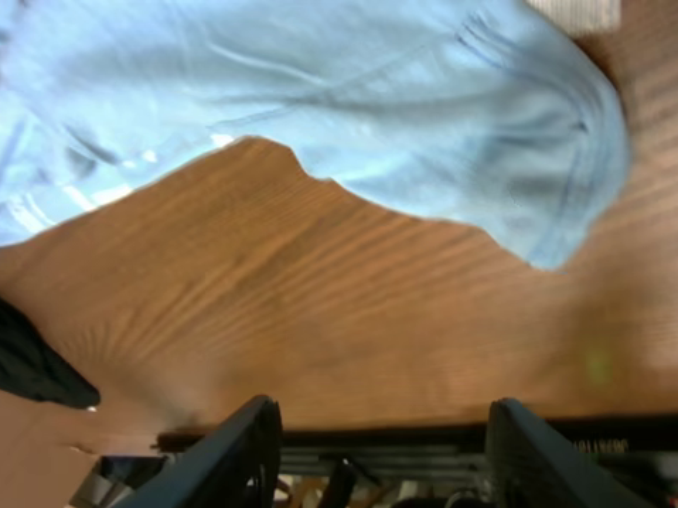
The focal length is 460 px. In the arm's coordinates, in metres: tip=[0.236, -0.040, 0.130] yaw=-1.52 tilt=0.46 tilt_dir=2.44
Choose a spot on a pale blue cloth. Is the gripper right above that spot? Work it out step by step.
Pale blue cloth: at (435, 101)
Going straight down, the gripper lands at: (490, 125)
Offset right in the picture ≈ -0.024 m
Offset up in the picture ≈ 0.006 m
Picture right, in the arm's axes = (cos(yaw), sin(yaw)) = (cos(-1.52), sin(-1.52)) = (0.051, -0.999)
Picture up, in the arm's axes = (-sin(yaw), cos(yaw)) = (0.999, 0.051)
Move = offset right * picture right + offset up * picture up = -0.024 * (0.051, -0.999) + 0.006 * (0.999, 0.051) = (0.005, 0.024) m
New position = tip + move = (0.236, -0.040) + (0.005, 0.024) = (0.241, -0.016) m
Distance to move = sqrt(0.005^2 + 0.024^2) = 0.025 m
Lined up (within 0.02 m)? 0.025 >= 0.02, so no
